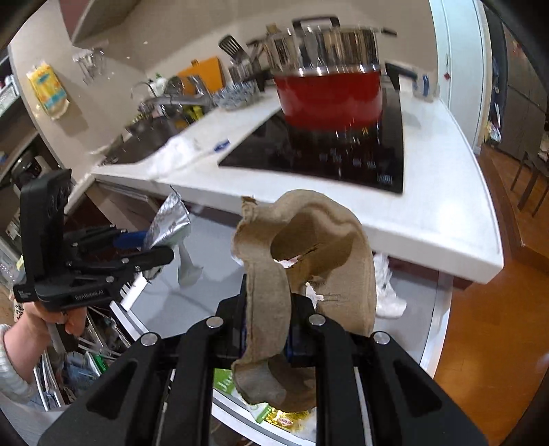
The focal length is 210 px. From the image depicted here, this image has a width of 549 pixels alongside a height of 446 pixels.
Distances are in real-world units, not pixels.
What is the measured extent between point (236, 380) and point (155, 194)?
51.5 cm

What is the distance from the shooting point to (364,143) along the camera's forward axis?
28.1 cm

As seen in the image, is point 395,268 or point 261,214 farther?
point 395,268

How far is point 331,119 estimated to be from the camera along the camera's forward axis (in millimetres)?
282

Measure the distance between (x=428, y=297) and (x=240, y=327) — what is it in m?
0.296

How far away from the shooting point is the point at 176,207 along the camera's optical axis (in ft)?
0.657

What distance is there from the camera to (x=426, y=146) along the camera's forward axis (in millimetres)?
252

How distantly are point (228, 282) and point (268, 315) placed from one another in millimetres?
278

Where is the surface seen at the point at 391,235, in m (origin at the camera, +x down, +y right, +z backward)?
(0.004, 0.130, -0.189)

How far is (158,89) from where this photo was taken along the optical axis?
2.810ft

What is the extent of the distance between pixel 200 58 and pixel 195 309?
3.342ft

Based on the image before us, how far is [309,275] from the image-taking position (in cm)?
13.6

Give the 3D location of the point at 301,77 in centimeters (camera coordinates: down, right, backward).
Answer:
(-22.5, 5.3, -24.4)

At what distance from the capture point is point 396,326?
223 mm

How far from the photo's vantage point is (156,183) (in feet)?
1.309

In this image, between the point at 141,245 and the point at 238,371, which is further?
the point at 141,245

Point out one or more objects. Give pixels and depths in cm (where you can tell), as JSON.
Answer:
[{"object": "bin", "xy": [213, 261], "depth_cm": 37.8}, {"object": "torn brown paper-pulp tray", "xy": [309, 261]}, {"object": "wrapper", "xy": [168, 223], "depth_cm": 19.5}]

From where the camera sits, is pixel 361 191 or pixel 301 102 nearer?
pixel 361 191
